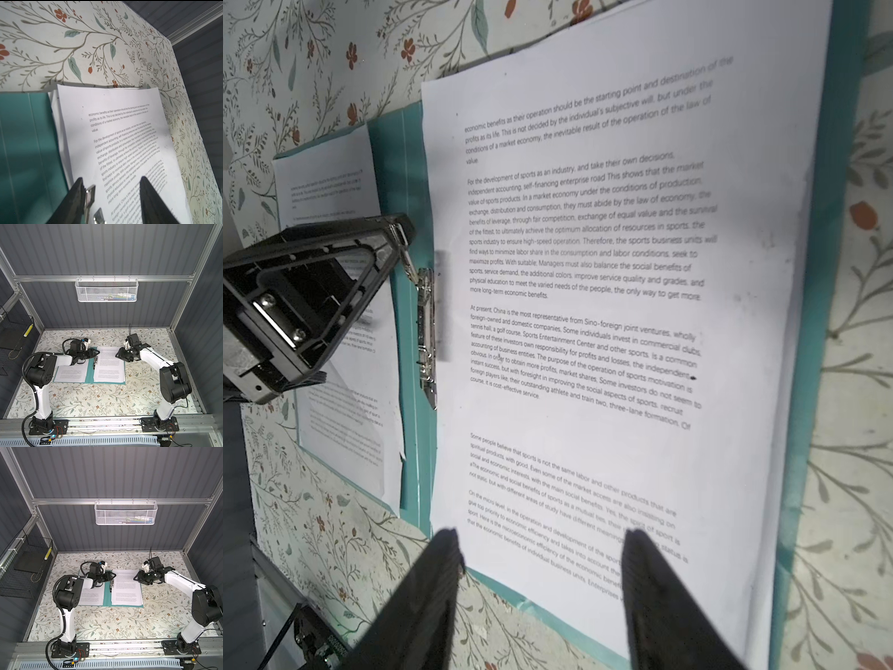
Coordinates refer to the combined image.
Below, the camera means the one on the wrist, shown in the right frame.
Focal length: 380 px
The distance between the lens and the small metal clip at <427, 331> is 265 millimetres.
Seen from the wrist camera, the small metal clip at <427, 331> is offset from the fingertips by 76 millimetres to the left.
